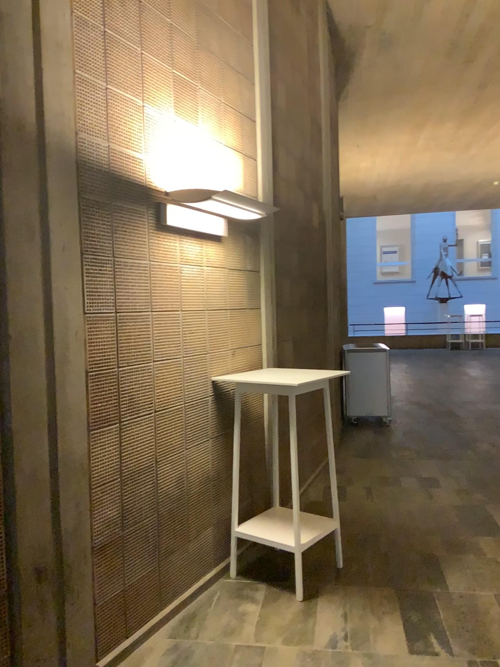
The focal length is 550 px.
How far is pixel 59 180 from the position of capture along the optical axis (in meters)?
2.21

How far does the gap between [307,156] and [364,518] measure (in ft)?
9.90

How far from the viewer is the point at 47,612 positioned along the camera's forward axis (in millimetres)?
2145

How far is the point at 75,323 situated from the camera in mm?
2285

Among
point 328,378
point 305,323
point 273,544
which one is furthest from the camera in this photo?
point 305,323

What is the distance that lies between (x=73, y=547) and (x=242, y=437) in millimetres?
1537

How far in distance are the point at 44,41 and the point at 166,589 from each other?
2574mm

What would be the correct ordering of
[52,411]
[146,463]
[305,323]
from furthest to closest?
[305,323], [146,463], [52,411]

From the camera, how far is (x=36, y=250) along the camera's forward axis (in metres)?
2.10

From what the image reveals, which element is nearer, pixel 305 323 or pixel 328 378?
pixel 328 378

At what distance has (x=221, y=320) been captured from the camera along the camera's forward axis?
11.1ft

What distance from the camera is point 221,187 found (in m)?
3.42

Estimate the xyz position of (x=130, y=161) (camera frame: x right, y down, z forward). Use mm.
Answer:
(-564, -782, 2623)

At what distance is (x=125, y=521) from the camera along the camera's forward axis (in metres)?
2.57

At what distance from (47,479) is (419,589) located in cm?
211

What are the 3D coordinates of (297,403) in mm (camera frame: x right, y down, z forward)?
(277, 449, 3195)

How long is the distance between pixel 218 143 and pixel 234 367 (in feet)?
4.57

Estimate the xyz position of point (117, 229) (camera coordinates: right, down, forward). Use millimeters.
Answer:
(-607, -447, 2547)

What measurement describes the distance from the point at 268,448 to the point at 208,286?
1163 millimetres

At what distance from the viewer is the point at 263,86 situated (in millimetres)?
3943

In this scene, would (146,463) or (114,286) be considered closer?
(114,286)

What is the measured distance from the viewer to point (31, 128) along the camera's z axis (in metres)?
2.09
